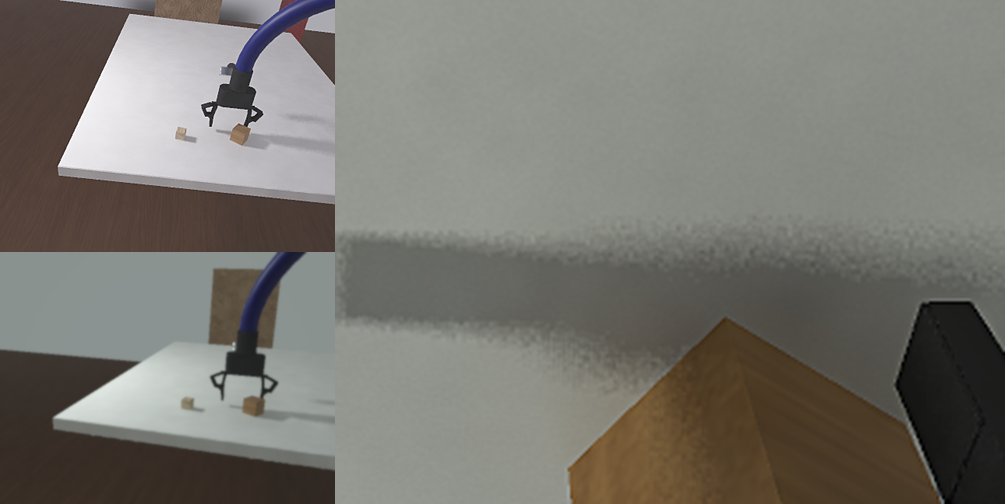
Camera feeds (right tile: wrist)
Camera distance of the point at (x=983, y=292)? 6.4 in, roughly.
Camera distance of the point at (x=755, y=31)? 5.3 in, roughly.
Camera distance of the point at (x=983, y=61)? 5.6 in, roughly.
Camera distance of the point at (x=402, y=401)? 6.3 in, roughly.
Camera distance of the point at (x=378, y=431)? 6.4 in, roughly.
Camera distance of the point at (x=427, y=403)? 6.4 in, roughly.
